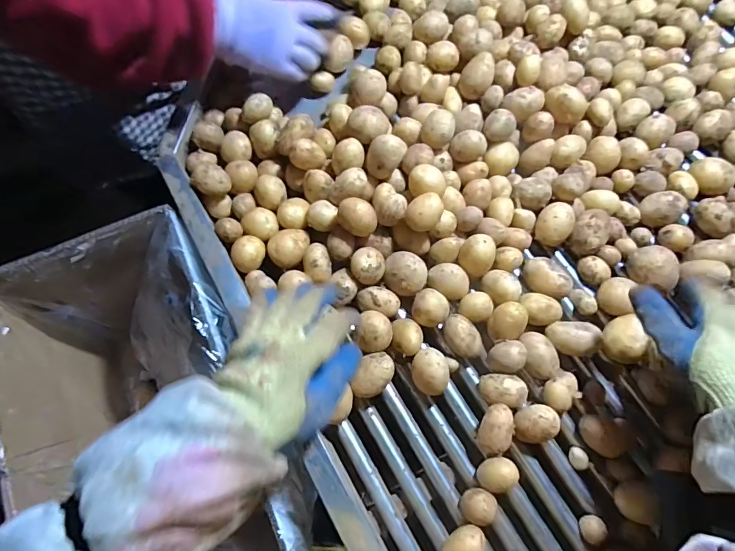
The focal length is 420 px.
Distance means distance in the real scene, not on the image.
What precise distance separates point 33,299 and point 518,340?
1.938 feet

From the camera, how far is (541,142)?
55.8cm

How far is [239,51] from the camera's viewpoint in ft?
1.70

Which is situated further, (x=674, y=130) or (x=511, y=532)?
(x=674, y=130)

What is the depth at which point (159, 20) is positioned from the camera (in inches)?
16.90

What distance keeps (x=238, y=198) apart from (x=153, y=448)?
1.085 feet

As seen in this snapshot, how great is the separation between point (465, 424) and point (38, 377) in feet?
1.67

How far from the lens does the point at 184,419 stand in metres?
0.29

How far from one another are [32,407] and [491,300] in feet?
1.76

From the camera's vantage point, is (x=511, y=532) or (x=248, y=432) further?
(x=511, y=532)

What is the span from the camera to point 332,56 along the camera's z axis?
0.61 m

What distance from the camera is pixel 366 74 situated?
1.821 ft

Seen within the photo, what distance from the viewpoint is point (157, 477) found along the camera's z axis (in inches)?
10.68

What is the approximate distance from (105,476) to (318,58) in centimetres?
53.5

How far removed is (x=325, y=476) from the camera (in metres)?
0.40

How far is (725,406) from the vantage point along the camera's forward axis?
31.3 centimetres

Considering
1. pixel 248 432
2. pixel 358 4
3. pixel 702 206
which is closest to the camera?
pixel 248 432

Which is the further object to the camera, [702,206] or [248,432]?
[702,206]

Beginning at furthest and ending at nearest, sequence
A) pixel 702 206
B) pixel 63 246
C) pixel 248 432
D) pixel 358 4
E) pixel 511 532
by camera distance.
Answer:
pixel 358 4 > pixel 702 206 > pixel 63 246 > pixel 511 532 > pixel 248 432

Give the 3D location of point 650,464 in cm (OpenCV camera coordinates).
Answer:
(30.4, 20.3, 44.7)

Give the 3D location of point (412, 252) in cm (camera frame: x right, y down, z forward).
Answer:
(5.5, -2.8, 50.3)

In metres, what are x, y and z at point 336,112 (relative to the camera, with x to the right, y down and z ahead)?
(-0.040, -0.213, 0.541)

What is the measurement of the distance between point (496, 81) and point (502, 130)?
9.3 cm
